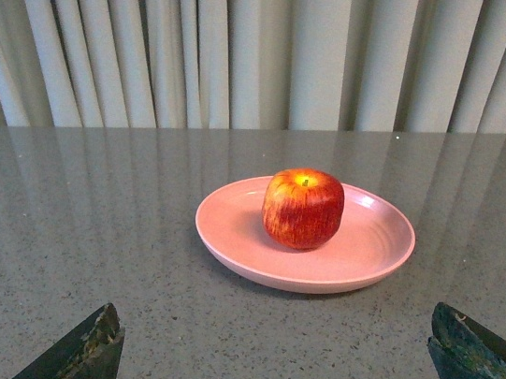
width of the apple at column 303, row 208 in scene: 6.6 cm.
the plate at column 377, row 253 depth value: 33.0 cm.
